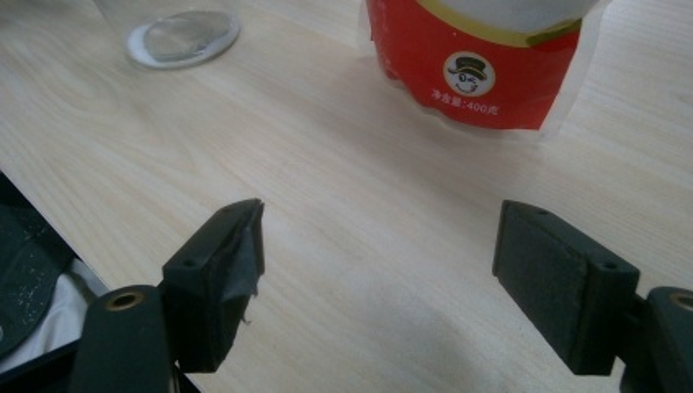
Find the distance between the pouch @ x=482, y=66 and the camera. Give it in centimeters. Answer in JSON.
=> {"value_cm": 14.3}
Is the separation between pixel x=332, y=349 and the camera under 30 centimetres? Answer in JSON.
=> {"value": true}
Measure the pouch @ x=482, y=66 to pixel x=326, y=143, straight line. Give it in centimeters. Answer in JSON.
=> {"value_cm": 8.3}
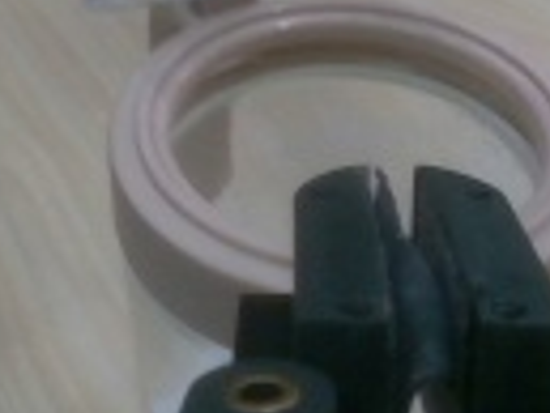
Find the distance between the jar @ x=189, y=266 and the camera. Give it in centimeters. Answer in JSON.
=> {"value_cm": 12.3}
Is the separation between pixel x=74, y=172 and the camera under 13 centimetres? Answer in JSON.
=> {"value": false}
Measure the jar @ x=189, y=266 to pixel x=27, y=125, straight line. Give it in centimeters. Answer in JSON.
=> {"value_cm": 18.8}
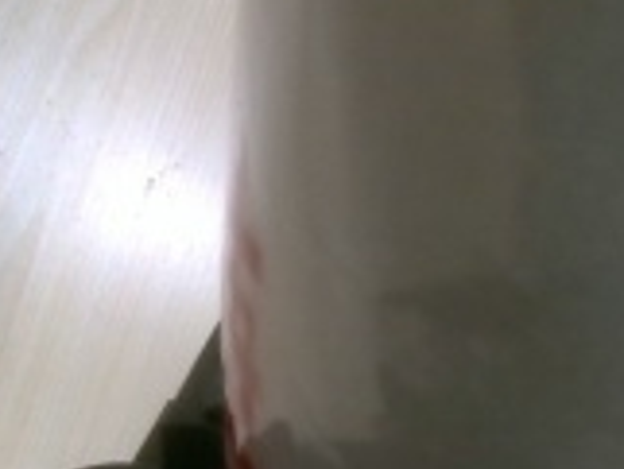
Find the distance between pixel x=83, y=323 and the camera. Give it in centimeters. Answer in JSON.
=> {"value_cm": 33.9}
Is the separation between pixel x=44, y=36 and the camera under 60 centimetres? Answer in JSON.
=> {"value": true}
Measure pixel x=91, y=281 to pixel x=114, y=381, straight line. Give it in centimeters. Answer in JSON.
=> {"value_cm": 6.9}
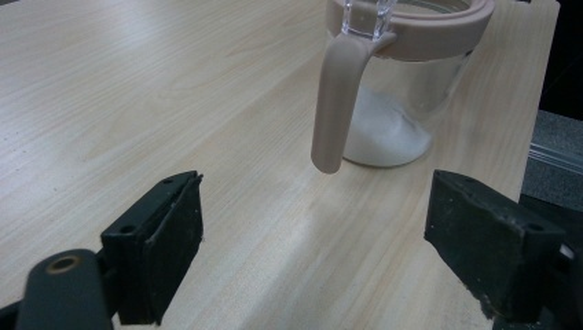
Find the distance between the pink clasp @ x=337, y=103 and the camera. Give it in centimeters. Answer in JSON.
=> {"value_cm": 13.3}
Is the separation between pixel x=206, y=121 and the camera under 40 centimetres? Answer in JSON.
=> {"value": true}
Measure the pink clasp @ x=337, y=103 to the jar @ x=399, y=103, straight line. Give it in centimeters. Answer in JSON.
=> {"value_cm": 4.8}
